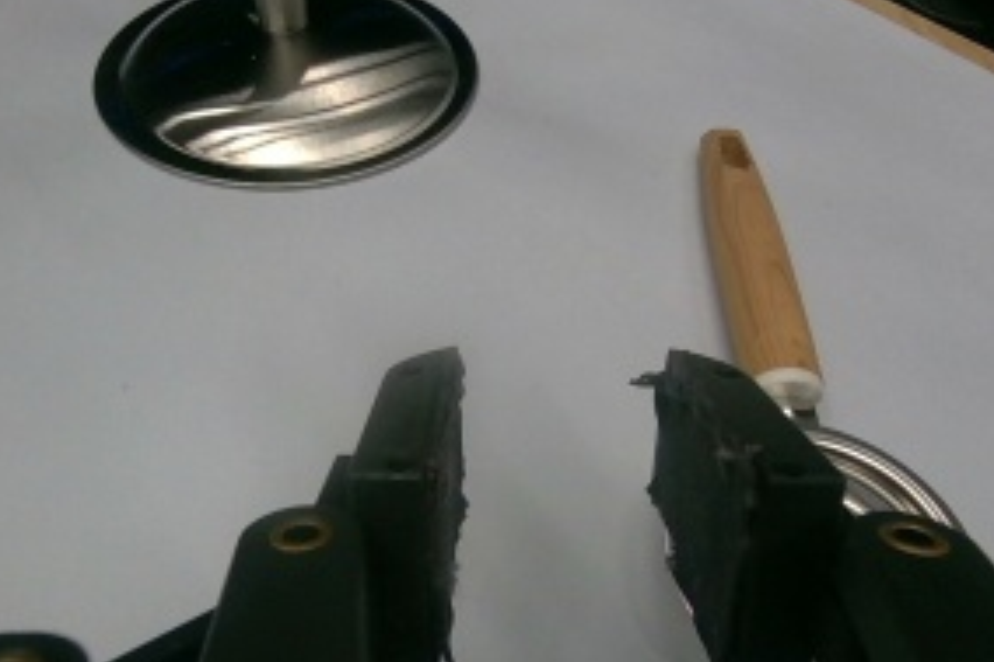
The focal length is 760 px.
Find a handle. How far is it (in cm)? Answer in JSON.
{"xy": [761, 306], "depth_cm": 21.6}
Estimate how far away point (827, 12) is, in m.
0.35
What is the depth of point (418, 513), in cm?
7.5
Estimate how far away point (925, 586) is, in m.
0.06
